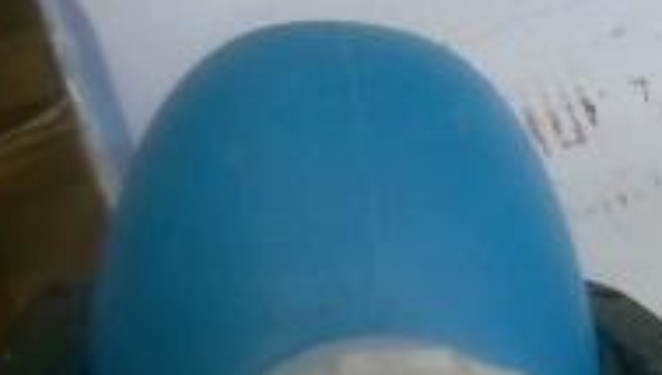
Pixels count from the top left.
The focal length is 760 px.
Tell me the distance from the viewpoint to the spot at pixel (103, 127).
29.6 centimeters

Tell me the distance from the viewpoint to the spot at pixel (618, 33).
46.7 centimeters

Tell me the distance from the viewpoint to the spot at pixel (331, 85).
9.4 centimeters

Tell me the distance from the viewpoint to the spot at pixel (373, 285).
7.7 centimeters

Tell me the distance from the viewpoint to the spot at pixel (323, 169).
8.5 centimeters

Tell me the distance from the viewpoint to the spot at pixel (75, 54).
29.0 centimeters

